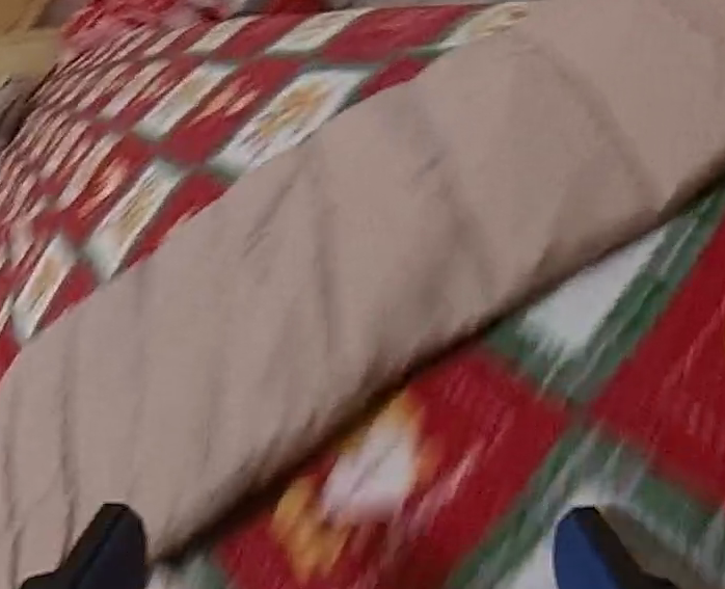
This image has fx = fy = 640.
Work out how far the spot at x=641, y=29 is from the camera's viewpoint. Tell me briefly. The range from the camera to the spot at x=641, y=29 is 0.160 meters.
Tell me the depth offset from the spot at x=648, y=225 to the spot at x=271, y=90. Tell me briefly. Relative to the spot at x=648, y=225, the spot at x=271, y=90 is further back by 0.212 meters.
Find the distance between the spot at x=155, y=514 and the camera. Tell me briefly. The range from the camera to the spot at x=155, y=514 is 0.170 meters.
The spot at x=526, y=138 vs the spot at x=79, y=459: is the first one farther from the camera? no
